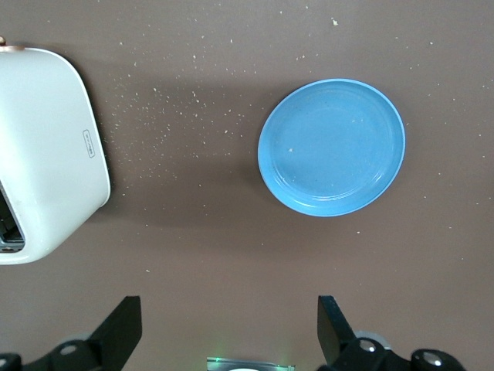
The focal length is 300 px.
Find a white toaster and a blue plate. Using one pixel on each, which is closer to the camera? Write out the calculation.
White toaster: pixel (54, 171), depth ≈ 33.2 cm
Blue plate: pixel (332, 152), depth ≈ 42.6 cm
Comparison: 33.2 < 42.6
Closer to the camera: white toaster
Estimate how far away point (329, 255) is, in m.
0.515
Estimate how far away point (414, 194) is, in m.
0.456
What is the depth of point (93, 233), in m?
0.519
